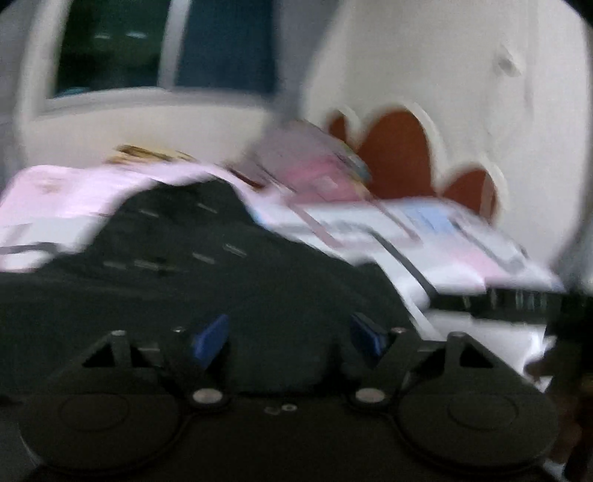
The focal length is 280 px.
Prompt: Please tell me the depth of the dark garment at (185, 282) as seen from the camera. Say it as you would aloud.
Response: eleven inches

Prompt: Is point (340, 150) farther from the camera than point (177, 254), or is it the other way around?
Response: point (340, 150)

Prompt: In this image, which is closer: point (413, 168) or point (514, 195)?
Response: point (514, 195)

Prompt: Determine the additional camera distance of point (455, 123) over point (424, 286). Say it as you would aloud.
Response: twenty-six inches

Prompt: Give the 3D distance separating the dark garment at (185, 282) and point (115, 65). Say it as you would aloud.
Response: sixty-six inches

